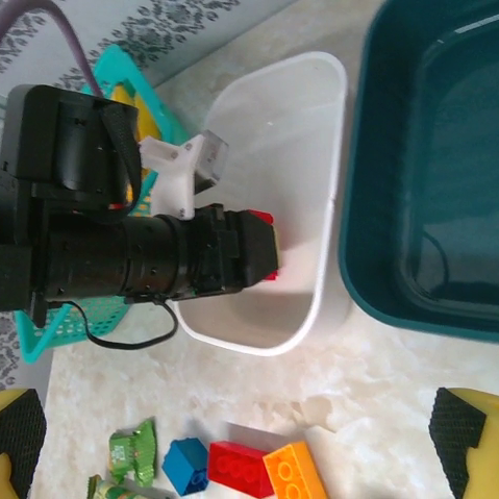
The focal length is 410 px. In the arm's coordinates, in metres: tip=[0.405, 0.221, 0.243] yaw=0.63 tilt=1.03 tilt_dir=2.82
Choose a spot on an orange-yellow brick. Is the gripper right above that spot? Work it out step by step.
Orange-yellow brick: pixel (291, 468)
Spot straight below the gripper: (497, 395)
Offset right in the image: about -0.145 m
Offset up in the image: about -0.054 m
Image right, in the arm's axes = (cos(yaw), sin(yaw)) = (cos(0.63), sin(0.63)) = (0.808, 0.589)
Image up, in the arm's axes = (-sin(yaw), cos(yaw)) = (-0.589, 0.808)
Move = offset right * image right + offset up * image up = -0.145 * (0.808, 0.589) + (-0.054) * (-0.589, 0.808) = (-0.085, -0.129) m
New position = tip + move = (0.405, 0.221) + (-0.085, -0.129) = (0.320, 0.092) m
Distance to move = sqrt((-0.085)^2 + (-0.129)^2) = 0.154 m
Lined up (within 0.02 m)? 0.154 >= 0.02, so no
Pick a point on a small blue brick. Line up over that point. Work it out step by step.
Small blue brick: pixel (186, 458)
Spot straight below the gripper: (497, 395)
Offset right in the image: about -0.260 m
Offset up in the image: about -0.057 m
Image right, in the arm's axes = (cos(yaw), sin(yaw)) = (cos(0.63), sin(0.63)) = (0.808, 0.589)
Image up, in the arm's axes = (-sin(yaw), cos(yaw)) = (-0.589, 0.808)
Move = offset right * image right + offset up * image up = -0.260 * (0.808, 0.589) + (-0.057) * (-0.589, 0.808) = (-0.177, -0.199) m
New position = tip + move = (0.405, 0.221) + (-0.177, -0.199) = (0.228, 0.022) m
Distance to move = sqrt((-0.177)^2 + (-0.199)^2) = 0.266 m
Lined up before moving (within 0.02 m)? 0.266 >= 0.02, so no
